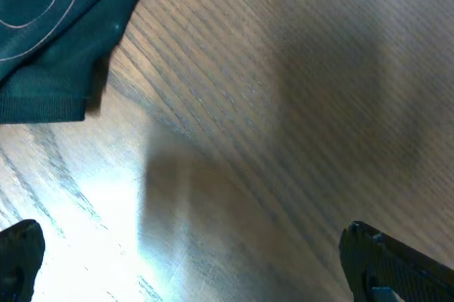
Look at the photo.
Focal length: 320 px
If you pull the fabric at (3, 19) toward the centre of the photo, on which side of it are you, right or left? Return JSON.
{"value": "right"}
If the sleeve at (42, 95) gets towed away from the middle of the image, which side goes first, right or left? Return JSON.
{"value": "left"}
The fabric at (3, 19) would linger in the frame longest under a pan in which direction, right or left? Return JSON.
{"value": "left"}
To blur out the sleeve at (42, 95) for privacy, which half of the image should I blur, right or left? Return JSON.
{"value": "left"}
